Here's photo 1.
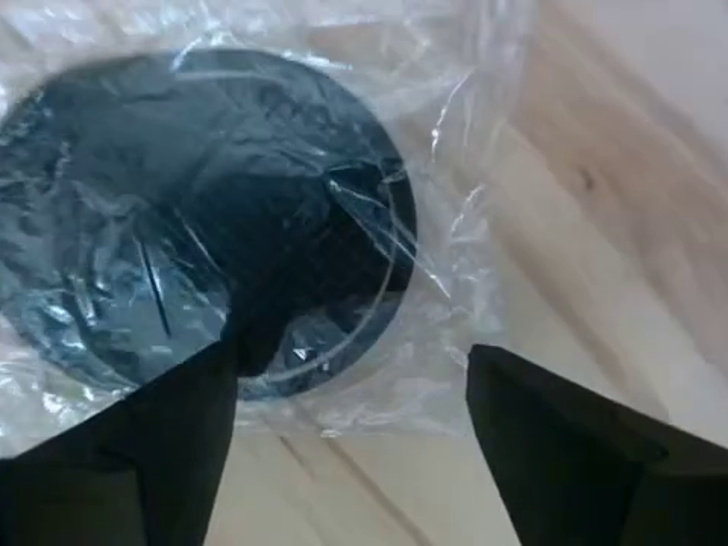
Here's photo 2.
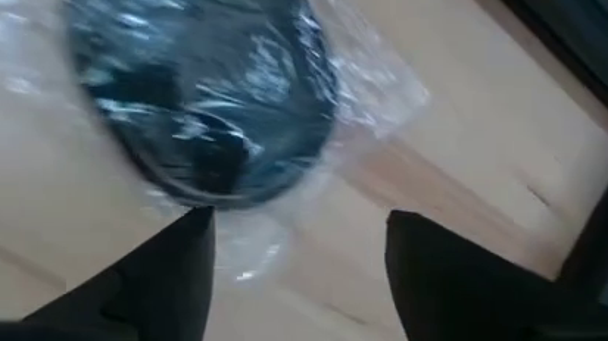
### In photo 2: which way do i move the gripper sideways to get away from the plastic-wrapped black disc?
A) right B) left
A) right

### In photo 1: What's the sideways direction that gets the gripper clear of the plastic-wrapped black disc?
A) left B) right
B) right

